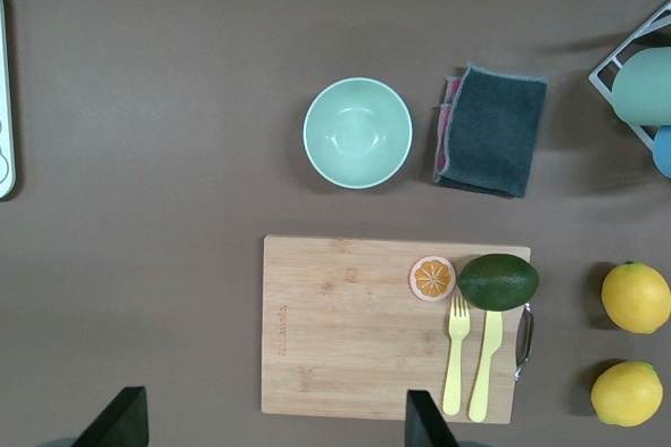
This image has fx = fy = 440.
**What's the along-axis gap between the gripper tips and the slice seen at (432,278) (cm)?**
37.6 cm

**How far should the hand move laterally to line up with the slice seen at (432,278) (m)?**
right by 0.166 m

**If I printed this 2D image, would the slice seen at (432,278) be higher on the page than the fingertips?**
yes

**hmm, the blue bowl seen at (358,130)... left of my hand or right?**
right

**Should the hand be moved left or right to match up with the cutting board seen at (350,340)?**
right

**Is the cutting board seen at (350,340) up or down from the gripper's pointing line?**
down

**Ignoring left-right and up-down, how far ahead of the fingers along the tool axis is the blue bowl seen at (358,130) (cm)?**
37.4 cm

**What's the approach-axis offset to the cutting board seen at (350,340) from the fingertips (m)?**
0.387 m

